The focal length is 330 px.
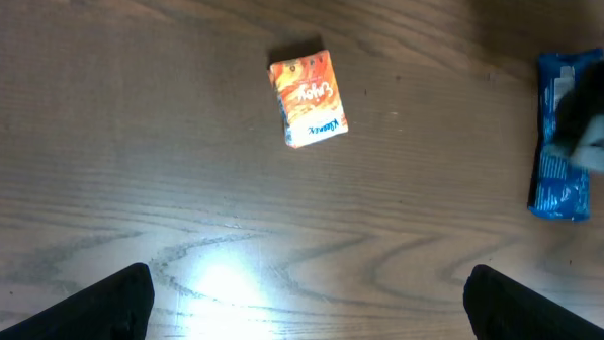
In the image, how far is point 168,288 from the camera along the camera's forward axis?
0.986ft

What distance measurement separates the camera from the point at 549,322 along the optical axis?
0.063m

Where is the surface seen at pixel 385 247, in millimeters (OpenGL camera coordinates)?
(89, -82, -348)

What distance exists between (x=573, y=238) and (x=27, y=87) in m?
0.601

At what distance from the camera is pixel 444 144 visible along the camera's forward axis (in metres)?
0.350

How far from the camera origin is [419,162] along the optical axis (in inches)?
13.59

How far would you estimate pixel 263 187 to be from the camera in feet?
1.015

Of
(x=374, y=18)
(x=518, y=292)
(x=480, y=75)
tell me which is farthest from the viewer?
(x=480, y=75)

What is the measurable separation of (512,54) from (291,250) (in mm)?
322

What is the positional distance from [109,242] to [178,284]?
70 mm

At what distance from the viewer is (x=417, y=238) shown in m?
0.355

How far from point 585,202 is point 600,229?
104 millimetres

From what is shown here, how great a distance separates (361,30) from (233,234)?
229 millimetres

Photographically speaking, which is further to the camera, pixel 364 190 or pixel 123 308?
pixel 364 190

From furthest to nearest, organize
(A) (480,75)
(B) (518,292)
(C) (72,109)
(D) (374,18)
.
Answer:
(A) (480,75) → (D) (374,18) → (C) (72,109) → (B) (518,292)

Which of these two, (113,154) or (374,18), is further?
(374,18)

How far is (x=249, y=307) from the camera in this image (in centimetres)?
32.0

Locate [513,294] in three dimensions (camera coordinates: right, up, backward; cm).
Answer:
(4.8, -2.9, -7.4)

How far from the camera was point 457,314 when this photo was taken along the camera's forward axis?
1.248 feet

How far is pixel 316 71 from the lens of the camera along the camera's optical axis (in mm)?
272

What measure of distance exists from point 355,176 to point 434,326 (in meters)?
0.204

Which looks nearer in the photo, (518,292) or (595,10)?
(518,292)

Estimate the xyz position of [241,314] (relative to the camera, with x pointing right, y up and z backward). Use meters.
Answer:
(-0.059, -0.140, -0.319)
